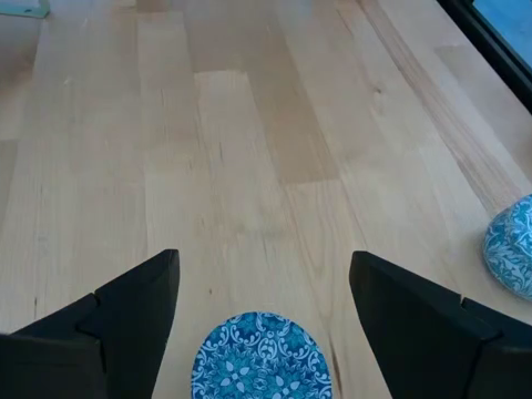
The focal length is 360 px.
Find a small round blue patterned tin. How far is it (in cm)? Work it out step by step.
Pixel: (261, 361)
Edges: (197, 355), (323, 355)
Apparent span = 323 - 197 = 126 px
Real span ~ 5.8 cm
Distance from the camera = focal length * real span / apparent span = 360 * 5.8 / 126 = 16.6 cm
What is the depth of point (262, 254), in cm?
23.4
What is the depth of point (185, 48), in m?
0.343
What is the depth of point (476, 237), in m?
0.245
